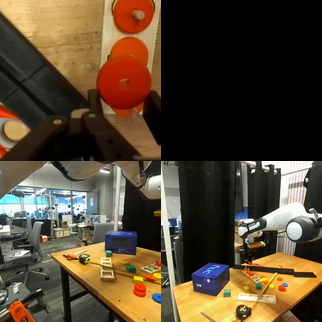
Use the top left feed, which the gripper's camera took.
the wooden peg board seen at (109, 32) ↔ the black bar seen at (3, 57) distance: 4 inches
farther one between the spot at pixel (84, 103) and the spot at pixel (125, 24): the spot at pixel (84, 103)
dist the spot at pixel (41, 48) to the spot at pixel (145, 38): 4 inches
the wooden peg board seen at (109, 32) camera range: 9 inches
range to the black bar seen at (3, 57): 9 inches
